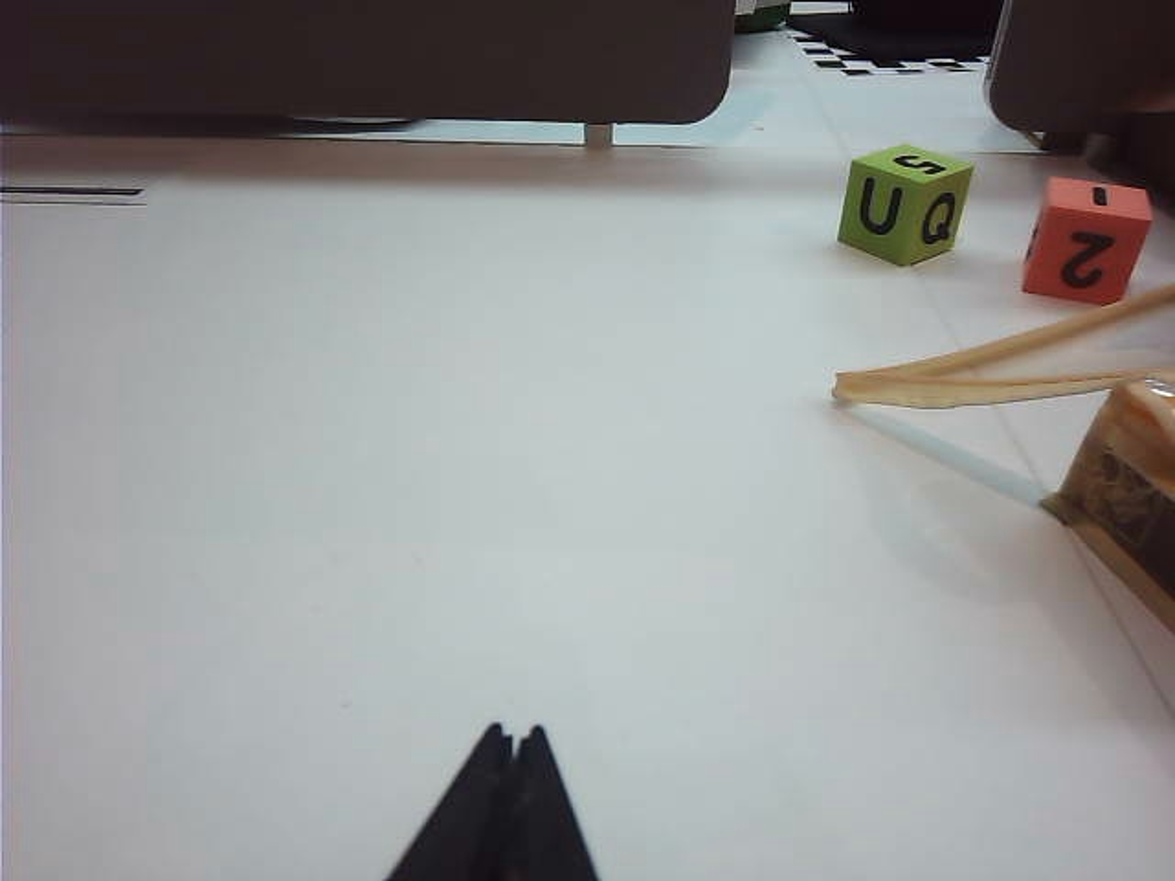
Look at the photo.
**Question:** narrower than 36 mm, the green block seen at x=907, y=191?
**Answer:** no

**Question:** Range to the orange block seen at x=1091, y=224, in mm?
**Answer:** 448

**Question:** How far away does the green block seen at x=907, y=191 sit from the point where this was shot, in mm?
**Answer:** 481

